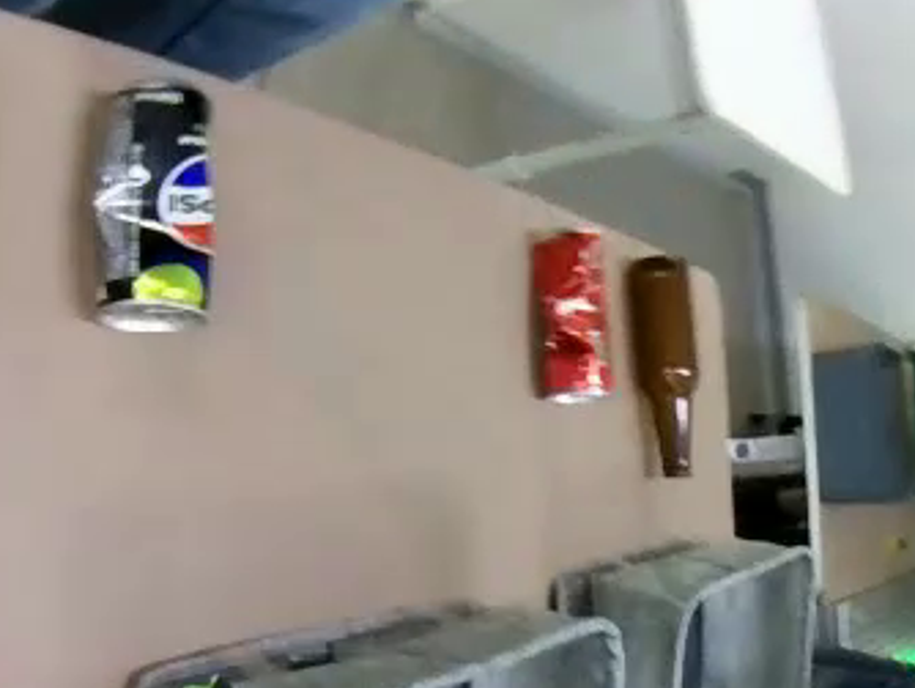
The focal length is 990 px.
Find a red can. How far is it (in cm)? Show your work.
Position in the image: (568, 316)
Edge pixels: (561, 234), (576, 401)
Size in pixels = sqrt((576 - 561)^2 + (401 - 234)^2) = 168 px
Real size ≈ 12.5 cm
Distance from the camera = focal length * real size / size in pixels = 990 * 12.5 / 168 = 73.7 cm
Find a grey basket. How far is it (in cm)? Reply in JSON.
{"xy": [680, 585], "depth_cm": 71.4}
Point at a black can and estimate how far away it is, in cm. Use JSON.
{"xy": [149, 212], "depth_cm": 43.3}
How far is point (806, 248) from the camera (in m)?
3.427
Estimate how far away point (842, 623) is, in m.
1.829
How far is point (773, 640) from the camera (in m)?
0.903
